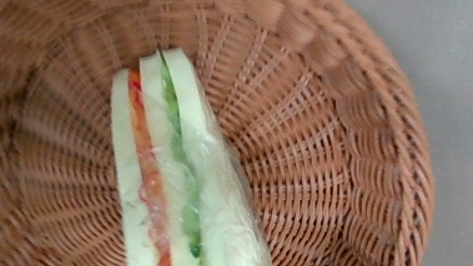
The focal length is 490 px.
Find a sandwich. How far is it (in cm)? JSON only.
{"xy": [182, 202], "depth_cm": 21.5}
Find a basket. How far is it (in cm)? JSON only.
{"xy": [352, 149], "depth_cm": 28.7}
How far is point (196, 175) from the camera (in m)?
0.22
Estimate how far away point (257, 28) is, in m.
0.27
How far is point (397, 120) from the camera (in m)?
0.24
